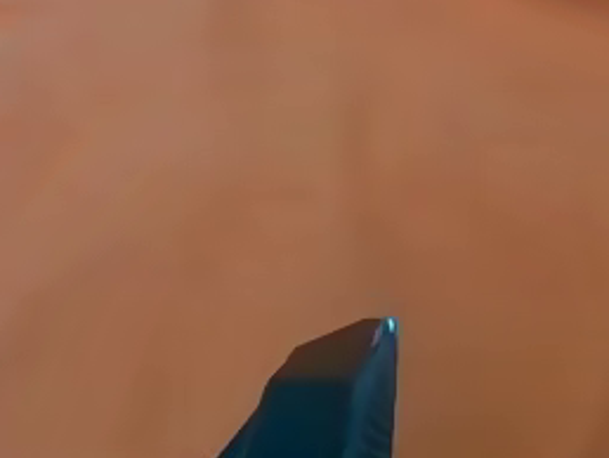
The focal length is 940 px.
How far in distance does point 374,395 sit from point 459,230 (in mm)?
74

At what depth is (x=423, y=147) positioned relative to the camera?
16.9cm

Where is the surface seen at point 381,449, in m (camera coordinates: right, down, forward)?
(0.007, 0.021, 0.090)

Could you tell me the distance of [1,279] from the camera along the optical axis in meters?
0.160

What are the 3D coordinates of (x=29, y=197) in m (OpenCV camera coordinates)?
(-0.045, -0.005, 0.169)

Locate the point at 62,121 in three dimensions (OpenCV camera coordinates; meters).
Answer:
(-0.042, -0.019, 0.179)

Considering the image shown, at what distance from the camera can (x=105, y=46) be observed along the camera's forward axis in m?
0.190

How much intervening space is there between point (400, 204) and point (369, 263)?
0.013 m

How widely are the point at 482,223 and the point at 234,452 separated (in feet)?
0.296

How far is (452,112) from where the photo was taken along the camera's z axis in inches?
6.83

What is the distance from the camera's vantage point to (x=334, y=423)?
0.077m

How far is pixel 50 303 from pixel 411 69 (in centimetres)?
7.7

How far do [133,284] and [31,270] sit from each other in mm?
16

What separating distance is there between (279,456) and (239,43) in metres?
0.127

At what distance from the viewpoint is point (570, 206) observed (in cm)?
15.9

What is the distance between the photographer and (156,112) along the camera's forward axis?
0.180 m

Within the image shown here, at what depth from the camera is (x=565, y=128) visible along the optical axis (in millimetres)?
169

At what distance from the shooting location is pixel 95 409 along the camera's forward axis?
0.490ft
